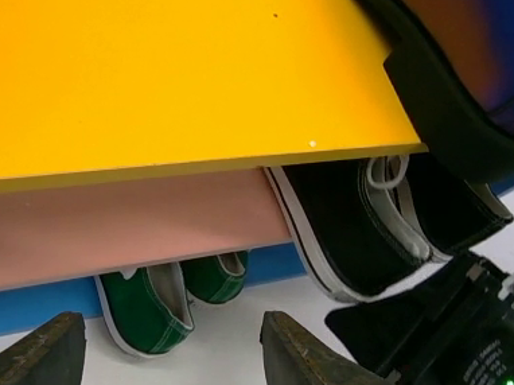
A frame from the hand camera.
[request] If this photo were flipped upside down, would the shoe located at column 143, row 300 appear below the loafer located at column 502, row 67?
[reply] no
[request] Sweeping the gripper from the image's right edge toward its left edge, which object does it meet first, the shoe or the loafer?
[reply] the loafer
[request] With the camera looking straight north, which compass direction, east or west, leads from the loafer toward the shoe?
[reply] west
